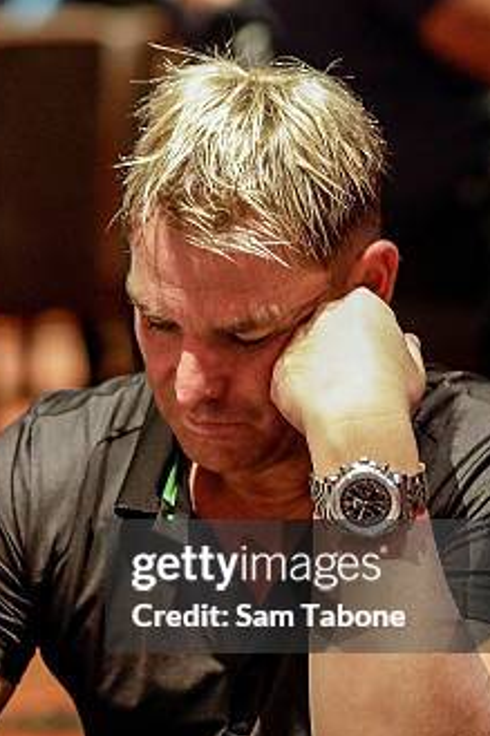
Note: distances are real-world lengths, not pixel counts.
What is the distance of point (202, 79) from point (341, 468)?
309 mm

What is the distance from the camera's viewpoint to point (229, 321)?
1685mm

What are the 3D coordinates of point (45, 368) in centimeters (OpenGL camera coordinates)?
(-62, 0, -764)

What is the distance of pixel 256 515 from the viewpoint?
1796 mm

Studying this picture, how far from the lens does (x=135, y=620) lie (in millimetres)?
1789

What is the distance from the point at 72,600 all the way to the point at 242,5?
85.4 inches

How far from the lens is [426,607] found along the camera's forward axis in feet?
5.35

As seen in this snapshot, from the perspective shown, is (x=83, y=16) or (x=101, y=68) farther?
(x=83, y=16)

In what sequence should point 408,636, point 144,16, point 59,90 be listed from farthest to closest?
point 144,16 > point 59,90 > point 408,636

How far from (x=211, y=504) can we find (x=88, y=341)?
4227 mm

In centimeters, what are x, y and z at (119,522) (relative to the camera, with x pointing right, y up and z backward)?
(-9, -11, -181)

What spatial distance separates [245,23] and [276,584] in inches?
81.1

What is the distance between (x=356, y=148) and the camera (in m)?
1.73

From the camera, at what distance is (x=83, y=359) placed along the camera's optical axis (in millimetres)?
6518

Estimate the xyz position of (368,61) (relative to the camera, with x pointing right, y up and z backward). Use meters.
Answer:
(0.19, 0.48, -3.84)

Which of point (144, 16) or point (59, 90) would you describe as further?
point (144, 16)

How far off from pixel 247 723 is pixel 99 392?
303mm

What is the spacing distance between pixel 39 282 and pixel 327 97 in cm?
392

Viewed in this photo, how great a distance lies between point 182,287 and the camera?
1.68 meters

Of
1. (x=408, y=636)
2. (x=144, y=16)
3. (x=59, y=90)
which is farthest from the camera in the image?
(x=144, y=16)

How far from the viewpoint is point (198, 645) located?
177 cm

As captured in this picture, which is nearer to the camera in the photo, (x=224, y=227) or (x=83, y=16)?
(x=224, y=227)

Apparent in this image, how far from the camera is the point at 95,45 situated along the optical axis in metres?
5.51
